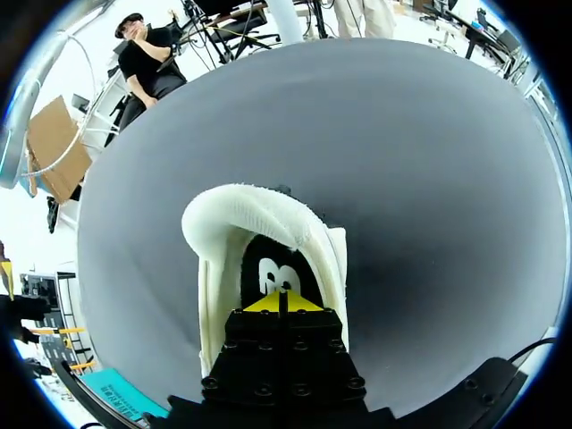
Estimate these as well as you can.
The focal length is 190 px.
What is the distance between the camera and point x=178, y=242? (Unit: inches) 7.9in
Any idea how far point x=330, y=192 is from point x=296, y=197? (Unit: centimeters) 3.2cm
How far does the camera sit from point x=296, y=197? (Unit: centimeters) 17.5cm
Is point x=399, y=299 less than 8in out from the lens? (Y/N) Y
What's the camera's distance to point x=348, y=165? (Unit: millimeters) 168mm
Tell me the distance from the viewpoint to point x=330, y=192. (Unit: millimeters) 168mm
